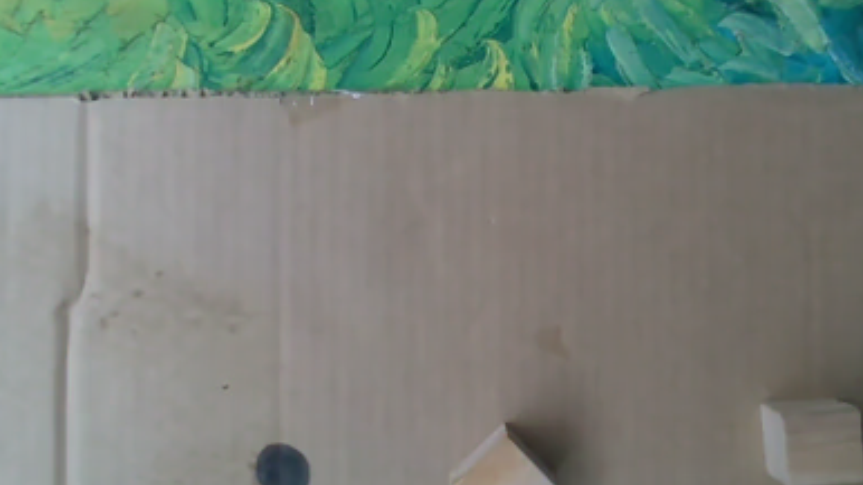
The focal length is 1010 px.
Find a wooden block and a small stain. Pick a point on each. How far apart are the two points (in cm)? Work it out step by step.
Wooden block: pixel (812, 425), depth ≈ 39.0 cm
Small stain: pixel (280, 468), depth ≈ 41.3 cm
Difference in the image plane ≈ 21.1 cm
Depth difference = 41.3 − 39.0 = 2.3 cm
Distance = √(difference in the image plane² + depth difference²) = √(21.1² + 2.3²) = 21.2 cm
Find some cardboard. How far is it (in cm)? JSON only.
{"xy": [121, 289], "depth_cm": 41.3}
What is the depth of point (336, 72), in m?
0.421
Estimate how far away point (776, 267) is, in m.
0.418
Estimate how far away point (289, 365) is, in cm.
41.3
